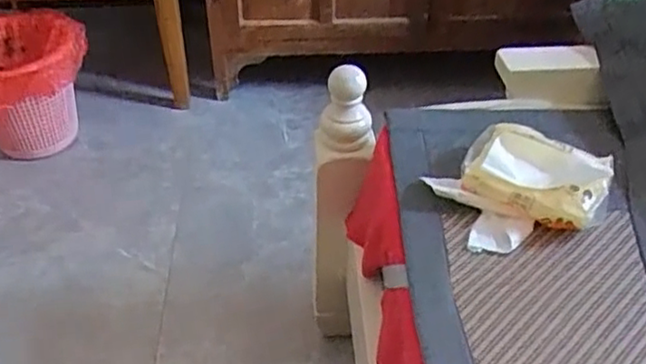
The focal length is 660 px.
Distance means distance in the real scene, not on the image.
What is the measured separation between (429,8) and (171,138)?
666 mm

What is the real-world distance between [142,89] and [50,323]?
0.791 metres

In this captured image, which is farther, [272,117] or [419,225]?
[272,117]

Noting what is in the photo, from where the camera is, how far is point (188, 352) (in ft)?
3.454

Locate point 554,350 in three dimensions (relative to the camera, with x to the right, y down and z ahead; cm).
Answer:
(18.5, 13.5, 53.1)

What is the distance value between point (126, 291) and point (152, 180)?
1.029 feet

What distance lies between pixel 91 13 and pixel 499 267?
149.8 centimetres

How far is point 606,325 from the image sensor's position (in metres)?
0.556

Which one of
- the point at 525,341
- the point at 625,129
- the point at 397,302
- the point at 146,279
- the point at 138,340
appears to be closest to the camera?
the point at 525,341

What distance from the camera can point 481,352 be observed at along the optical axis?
0.527 meters

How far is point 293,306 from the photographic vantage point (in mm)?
1106

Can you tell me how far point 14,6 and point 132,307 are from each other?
2.960 feet

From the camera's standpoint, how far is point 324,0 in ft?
4.949

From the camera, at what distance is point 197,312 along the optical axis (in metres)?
1.109

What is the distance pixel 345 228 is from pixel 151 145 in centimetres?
73.1

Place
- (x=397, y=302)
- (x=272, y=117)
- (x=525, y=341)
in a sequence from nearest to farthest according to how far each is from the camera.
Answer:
(x=525, y=341) < (x=397, y=302) < (x=272, y=117)

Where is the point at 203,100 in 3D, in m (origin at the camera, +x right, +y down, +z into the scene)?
(-0.297, -0.201, 1.619)

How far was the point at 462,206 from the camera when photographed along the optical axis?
2.140ft

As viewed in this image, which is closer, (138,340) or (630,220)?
(630,220)

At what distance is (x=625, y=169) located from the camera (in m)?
0.696

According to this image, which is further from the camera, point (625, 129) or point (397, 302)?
point (625, 129)

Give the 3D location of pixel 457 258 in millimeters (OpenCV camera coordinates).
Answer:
(123, 70, 606)

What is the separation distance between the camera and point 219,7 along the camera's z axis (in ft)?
4.672
